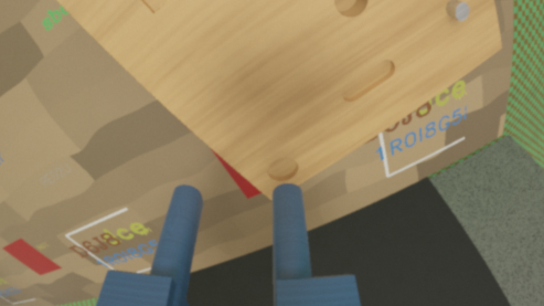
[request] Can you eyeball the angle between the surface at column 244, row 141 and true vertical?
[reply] 90°
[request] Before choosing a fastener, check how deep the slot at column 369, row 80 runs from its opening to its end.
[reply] 0.5 cm
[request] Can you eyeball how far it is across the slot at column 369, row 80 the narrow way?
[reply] 1.4 cm
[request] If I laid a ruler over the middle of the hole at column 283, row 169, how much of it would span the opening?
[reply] 2.1 cm
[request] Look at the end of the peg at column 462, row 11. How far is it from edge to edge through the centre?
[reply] 1.2 cm
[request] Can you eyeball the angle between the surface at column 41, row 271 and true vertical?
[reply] 90°
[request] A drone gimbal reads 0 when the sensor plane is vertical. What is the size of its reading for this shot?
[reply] 50°
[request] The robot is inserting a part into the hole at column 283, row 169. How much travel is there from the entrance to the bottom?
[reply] 0.5 cm
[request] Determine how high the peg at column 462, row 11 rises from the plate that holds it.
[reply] 0.9 cm
